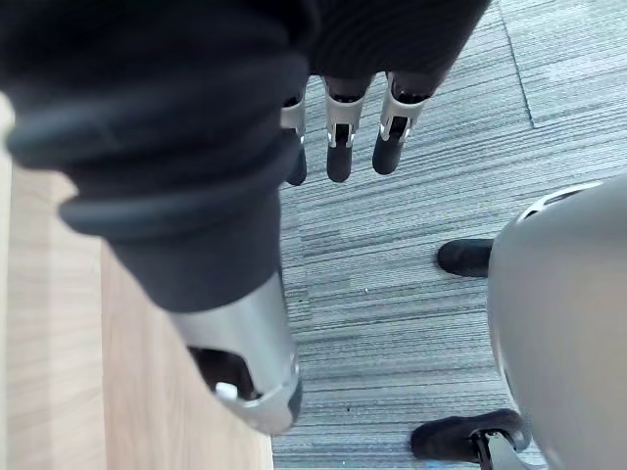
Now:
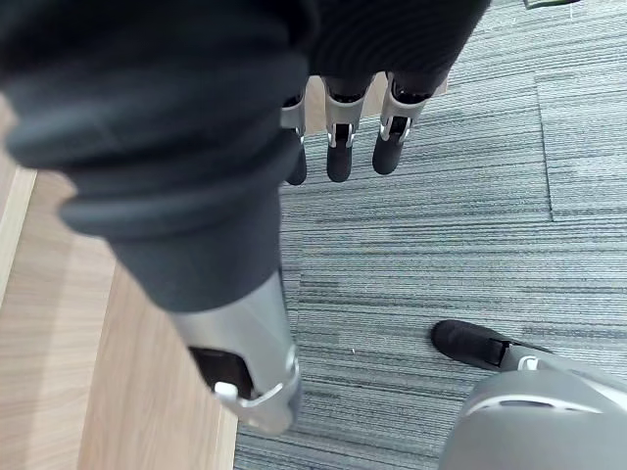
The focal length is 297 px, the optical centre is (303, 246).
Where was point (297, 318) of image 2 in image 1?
[305, 273]
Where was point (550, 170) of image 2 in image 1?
[523, 81]
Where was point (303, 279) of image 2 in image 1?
[303, 234]
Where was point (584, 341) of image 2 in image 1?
hidden
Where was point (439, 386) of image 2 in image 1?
[454, 303]
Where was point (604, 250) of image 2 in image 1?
[585, 146]
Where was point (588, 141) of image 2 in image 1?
[554, 47]
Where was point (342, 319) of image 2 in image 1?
[350, 264]
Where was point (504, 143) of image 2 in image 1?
[476, 62]
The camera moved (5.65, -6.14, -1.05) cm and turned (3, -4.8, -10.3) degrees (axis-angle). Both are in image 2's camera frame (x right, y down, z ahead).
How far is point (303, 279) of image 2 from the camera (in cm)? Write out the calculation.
Match in image 1: (303, 234)
Lens distortion: small
With the camera's turn undone = (303, 234) rotated by (-3, 4.8, 10.3) degrees = (329, 252)
Shift in y = 252 - 279 = -27 px
Pixels from centre = 252 - 246 = 6 px
Depth = (focal length * move down - pixels from centre * move ahead) / shift = (297 * (-6.14) - 6 * (-1.05)) / (-27) = (-1823.58 - (-6.3)) / (-27) = -1817.28 / (-27) = 67.3 cm
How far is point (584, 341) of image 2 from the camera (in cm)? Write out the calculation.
Match in image 1: hidden, so can't triangulate
Depth ≈ 47.0 cm
